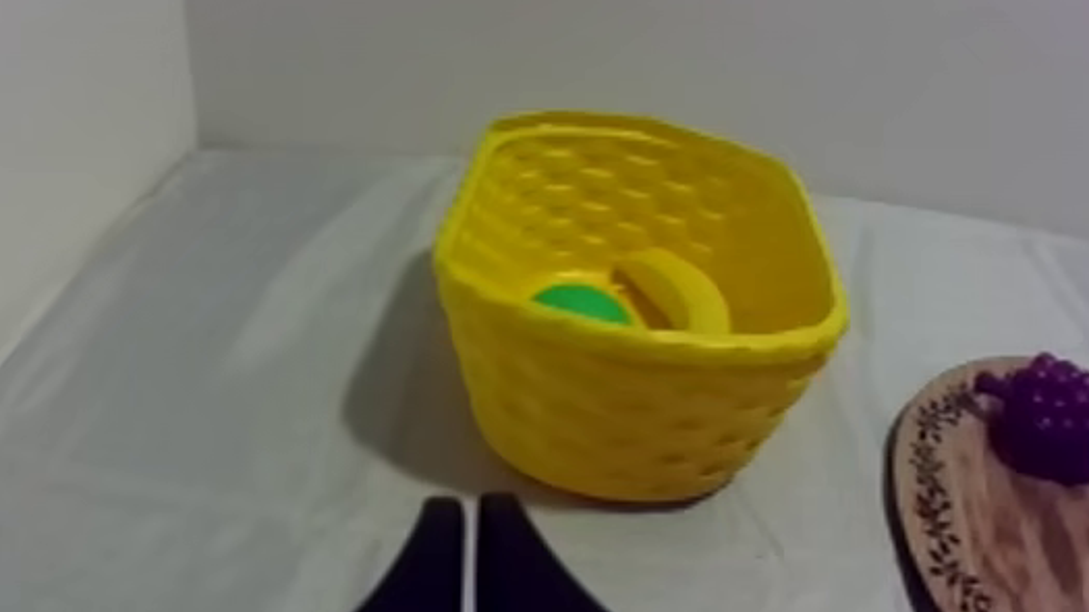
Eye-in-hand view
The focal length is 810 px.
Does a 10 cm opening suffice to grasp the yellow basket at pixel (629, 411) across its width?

no

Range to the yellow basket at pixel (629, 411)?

around 314 mm

